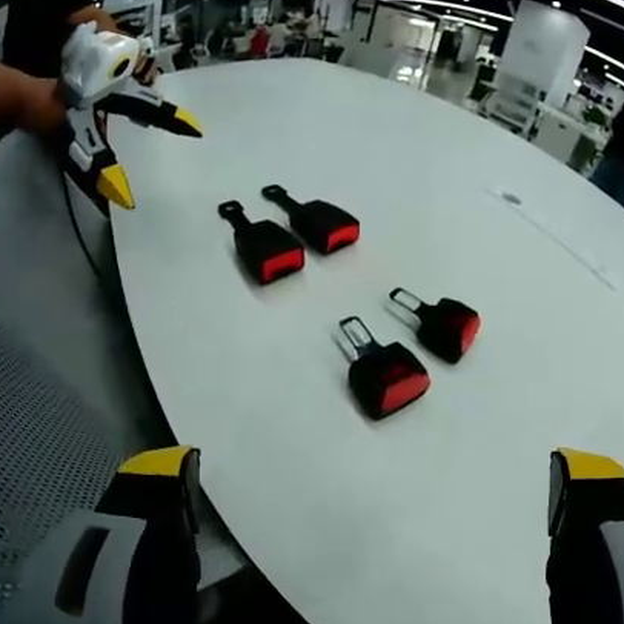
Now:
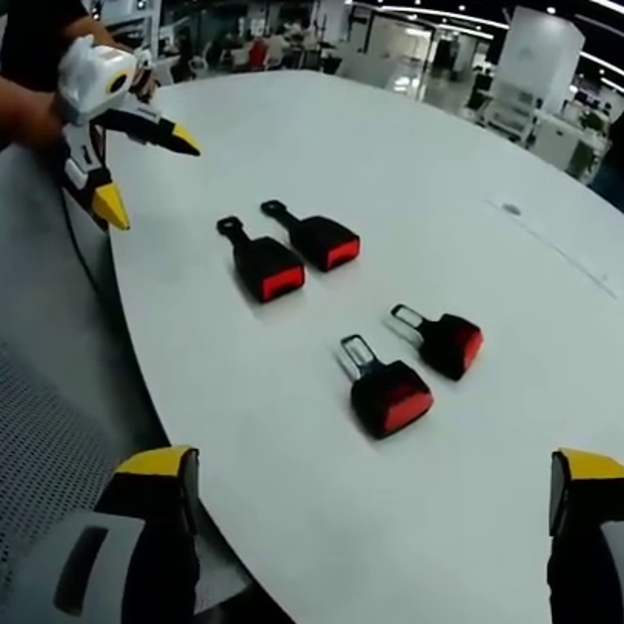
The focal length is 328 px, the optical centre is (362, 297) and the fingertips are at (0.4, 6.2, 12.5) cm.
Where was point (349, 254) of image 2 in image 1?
[349, 238]
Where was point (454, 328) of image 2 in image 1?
[452, 312]
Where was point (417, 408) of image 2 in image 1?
[414, 389]
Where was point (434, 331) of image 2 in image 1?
[431, 314]
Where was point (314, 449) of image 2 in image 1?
[312, 430]
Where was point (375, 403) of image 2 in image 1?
[373, 384]
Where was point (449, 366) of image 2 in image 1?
[447, 349]
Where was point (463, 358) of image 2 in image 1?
[460, 342]
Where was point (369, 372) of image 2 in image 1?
[367, 353]
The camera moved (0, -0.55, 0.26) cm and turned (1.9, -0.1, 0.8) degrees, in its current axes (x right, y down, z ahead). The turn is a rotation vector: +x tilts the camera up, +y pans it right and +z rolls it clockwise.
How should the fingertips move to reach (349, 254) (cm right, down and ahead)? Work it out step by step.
In image 1: (349, 238)
Lens distortion: small
With the camera's turn undone = (349, 238) rotated by (-1.9, 0.1, -0.8) degrees = (349, 249)
Disparity in y = 249 - 254 = -5 px, too small to triangulate
Estimated depth ≈ 35.9 cm
Right of the camera = (x - centre x) * depth / focal length = (349 - 362) * 35.9 / 328 = -1.4 cm
Down from the camera = (y - centre y) * depth / focal length = (254 - 297) * 35.9 / 328 = -4.7 cm
Offset = (right, down, depth) - fingertips = (-1.4, -4.7, 35.9) - (0.4, 6.2, 12.5) = (-1.8, -10.9, 23.4) cm
Would closing now pinch that exact spot? no
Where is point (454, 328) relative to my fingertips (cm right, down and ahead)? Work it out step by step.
In image 1: (452, 312)
Lens distortion: small
With the camera's turn undone = (452, 312) rotated by (-1.9, 0.1, -0.8) degrees = (453, 322)
Disparity in y = 322 - 328 = -6 px, too small to triangulate
Estimated depth ≈ 28.9 cm
Right of the camera ≈ 8.4 cm
Down from the camera ≈ 2.8 cm
Offset = (right, down, depth) - fingertips = (8.4, 2.8, 28.9) - (0.4, 6.2, 12.5) = (8.0, -3.4, 16.4) cm
Would closing now pinch that exact spot? no
